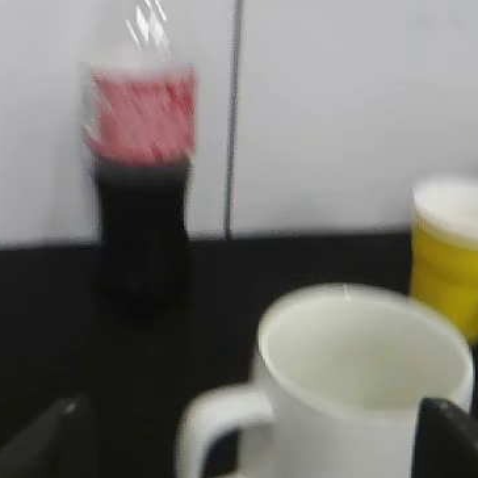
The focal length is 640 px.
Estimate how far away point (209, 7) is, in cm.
43.1
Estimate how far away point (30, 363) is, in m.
0.354
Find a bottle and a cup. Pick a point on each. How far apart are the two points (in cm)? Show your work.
Bottle: at (142, 88), depth ≈ 34.3 cm
Cup: at (461, 259), depth ≈ 36.6 cm
Gap in the image plane ≈ 19.9 cm
Depth gap = 36.6 - 34.3 = 2.3 cm
Straight-line distance = √(gap in the image plane² + depth gap²) = √(19.9² + 2.3²) = 20.0 cm
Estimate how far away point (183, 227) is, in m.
0.397
